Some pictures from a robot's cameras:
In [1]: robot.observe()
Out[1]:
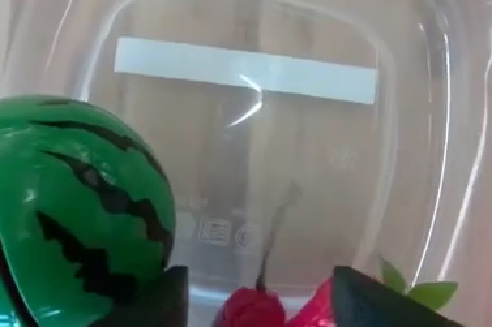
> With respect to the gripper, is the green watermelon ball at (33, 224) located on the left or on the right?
For the green watermelon ball at (33, 224), it's left.
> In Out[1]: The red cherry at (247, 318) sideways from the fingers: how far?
Estimate: 0.2 inches left.
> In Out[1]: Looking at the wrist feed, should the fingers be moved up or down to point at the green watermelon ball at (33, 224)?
Up, as the camera sees it.
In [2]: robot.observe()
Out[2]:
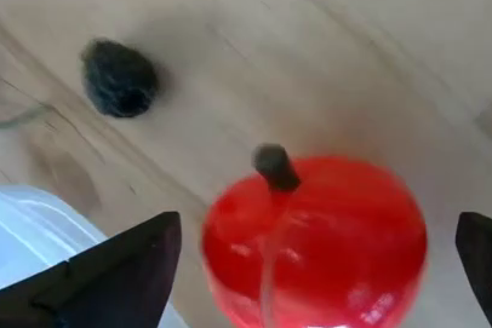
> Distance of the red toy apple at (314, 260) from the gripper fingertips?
About 1.0 inches from the red toy apple at (314, 260).
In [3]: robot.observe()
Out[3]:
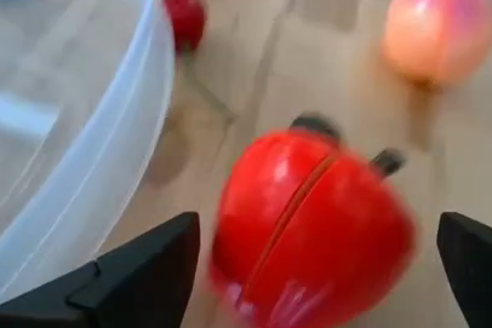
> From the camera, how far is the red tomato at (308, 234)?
The camera is 3.3 inches from the red tomato at (308, 234).
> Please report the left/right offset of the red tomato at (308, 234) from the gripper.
0.3 inches left, more or less.
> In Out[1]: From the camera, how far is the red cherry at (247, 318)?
Estimated at 4.9 inches.
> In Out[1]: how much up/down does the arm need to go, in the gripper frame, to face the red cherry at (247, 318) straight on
Moving 0.6 inches down aligns it.
